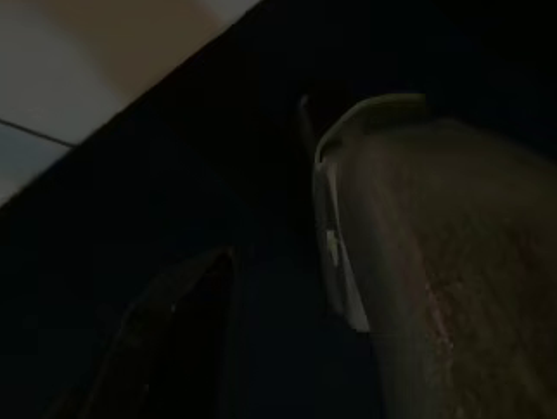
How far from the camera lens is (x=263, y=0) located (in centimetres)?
59.6

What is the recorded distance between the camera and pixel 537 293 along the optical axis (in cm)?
12.9

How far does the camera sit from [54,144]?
2.004ft

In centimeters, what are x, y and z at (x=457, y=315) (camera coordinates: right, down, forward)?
(3.4, 2.0, 13.2)

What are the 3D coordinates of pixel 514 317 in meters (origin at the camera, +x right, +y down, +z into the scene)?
(0.043, 0.020, 0.126)

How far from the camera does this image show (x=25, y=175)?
614mm

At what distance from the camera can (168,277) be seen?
9.9 cm

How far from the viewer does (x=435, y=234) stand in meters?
0.16

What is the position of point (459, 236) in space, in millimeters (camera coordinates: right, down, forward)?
(39, 6, 151)

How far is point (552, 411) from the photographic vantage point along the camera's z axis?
4.29 inches

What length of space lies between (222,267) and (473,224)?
70mm

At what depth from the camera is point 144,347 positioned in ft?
0.27

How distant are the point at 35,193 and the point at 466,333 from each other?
21.67 inches

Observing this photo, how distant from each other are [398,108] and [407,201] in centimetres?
22.2

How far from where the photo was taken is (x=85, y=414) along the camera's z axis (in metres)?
0.07
